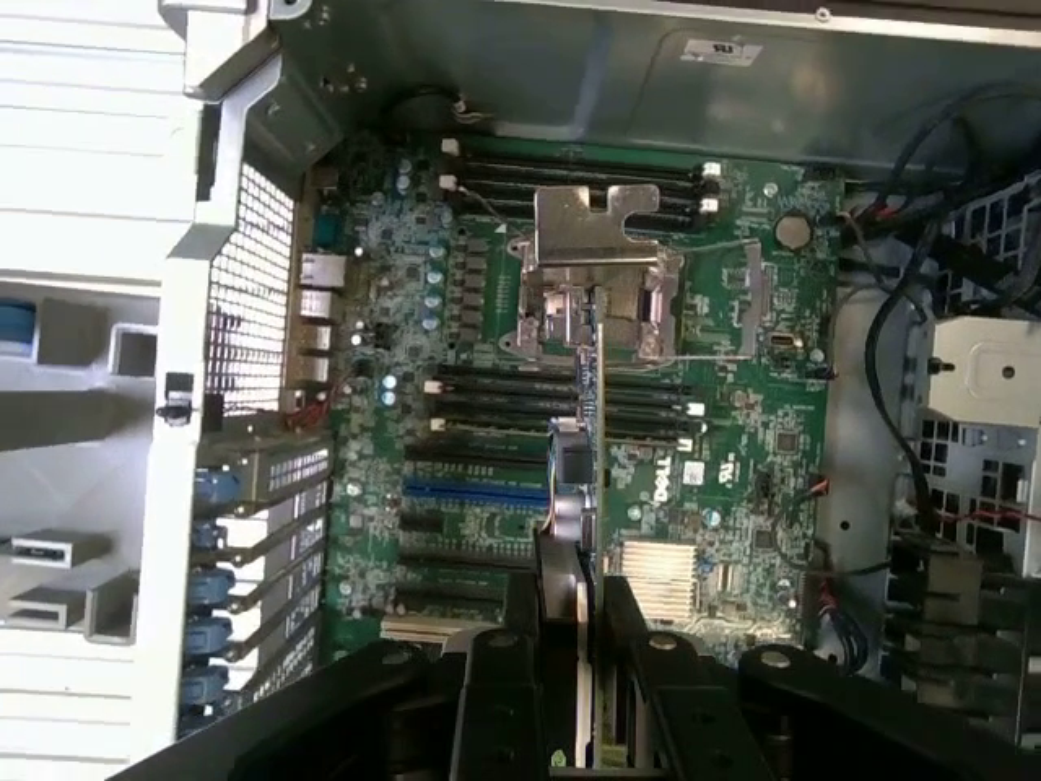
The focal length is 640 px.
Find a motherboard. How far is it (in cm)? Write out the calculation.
Pixel: (452, 366)
Opposite edges: (334, 397), (825, 401)
Span in pixels = sqrt((825 - 334)^2 + (401 - 397)^2) = 491 px
True span ≈ 28.5 cm
Distance from the camera = focal length * true span / span in pixels = 640 * 28.5 / 491 = 37.1 cm
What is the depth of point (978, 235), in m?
0.34
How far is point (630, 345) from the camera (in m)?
0.37
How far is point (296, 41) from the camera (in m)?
0.24
